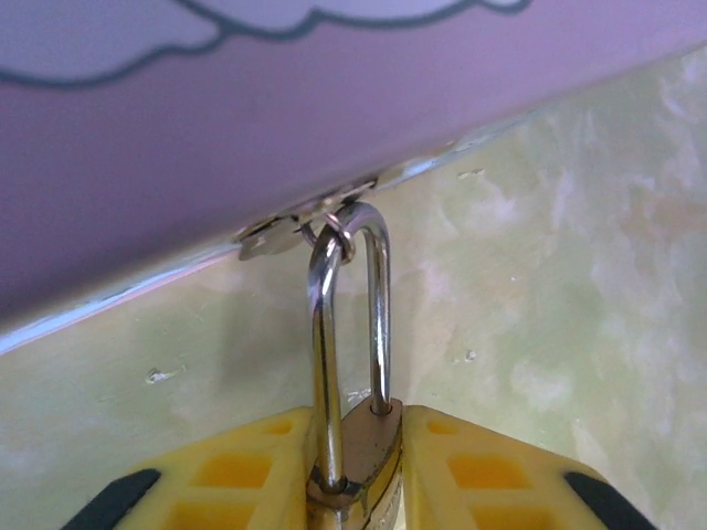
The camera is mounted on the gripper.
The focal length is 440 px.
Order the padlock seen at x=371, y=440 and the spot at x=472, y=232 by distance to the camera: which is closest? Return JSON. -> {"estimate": "padlock seen at x=371, y=440"}
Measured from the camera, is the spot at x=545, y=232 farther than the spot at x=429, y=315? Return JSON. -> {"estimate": true}
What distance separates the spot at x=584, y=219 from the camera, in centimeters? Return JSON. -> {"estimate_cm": 15.5}
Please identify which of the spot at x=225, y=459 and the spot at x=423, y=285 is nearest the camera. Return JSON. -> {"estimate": "spot at x=225, y=459"}
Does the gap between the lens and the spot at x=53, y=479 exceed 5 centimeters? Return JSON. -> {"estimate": true}
